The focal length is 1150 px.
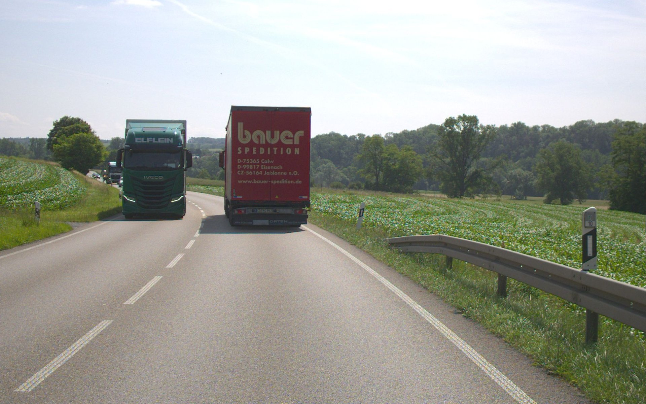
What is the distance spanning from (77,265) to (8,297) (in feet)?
19.1

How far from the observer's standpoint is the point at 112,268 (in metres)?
19.9

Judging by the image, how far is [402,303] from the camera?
47.4ft

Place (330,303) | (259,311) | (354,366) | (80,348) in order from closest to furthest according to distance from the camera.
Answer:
(354,366) → (80,348) → (259,311) → (330,303)

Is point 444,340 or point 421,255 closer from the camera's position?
point 444,340

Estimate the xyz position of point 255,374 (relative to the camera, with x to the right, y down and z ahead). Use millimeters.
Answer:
(-513, 1371, 9038)

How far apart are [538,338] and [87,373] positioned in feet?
13.5

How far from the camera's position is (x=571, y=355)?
9285mm

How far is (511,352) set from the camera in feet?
34.3

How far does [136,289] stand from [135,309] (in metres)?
2.71

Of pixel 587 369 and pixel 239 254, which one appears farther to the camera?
pixel 239 254

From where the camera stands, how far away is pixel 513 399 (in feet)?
26.7

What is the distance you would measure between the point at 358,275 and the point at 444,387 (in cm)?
1018

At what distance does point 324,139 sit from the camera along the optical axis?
3602 cm

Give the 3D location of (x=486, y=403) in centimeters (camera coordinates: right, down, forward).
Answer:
(115, 142, 801)

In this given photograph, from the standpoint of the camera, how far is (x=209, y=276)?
1846 cm

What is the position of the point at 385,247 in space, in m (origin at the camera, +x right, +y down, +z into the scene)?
(1.37, 1.05, 24.65)

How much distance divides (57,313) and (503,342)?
530 centimetres

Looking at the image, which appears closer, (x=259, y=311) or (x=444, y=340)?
(x=444, y=340)

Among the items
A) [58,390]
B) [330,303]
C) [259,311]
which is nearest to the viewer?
[58,390]

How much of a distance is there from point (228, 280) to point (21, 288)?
124 inches

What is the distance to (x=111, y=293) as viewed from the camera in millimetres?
15623

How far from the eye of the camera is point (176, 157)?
4908 cm
